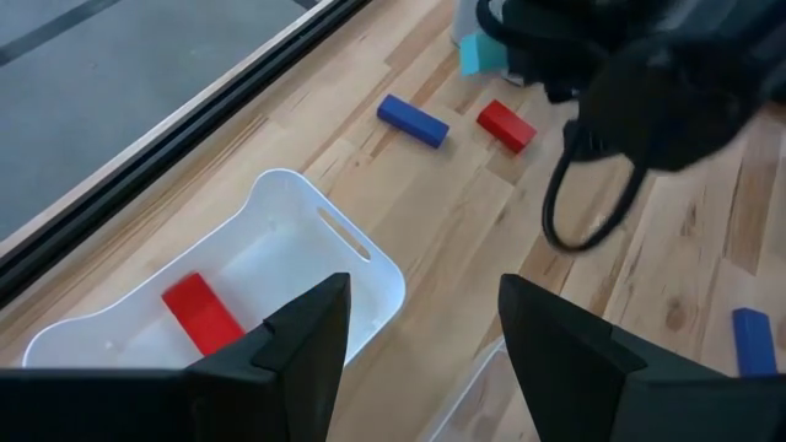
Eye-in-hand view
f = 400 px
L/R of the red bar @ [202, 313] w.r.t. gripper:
Left.
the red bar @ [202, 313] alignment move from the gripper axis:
Left by 6.0 inches, then down by 4.1 inches.
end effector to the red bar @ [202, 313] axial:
6.0 inches.
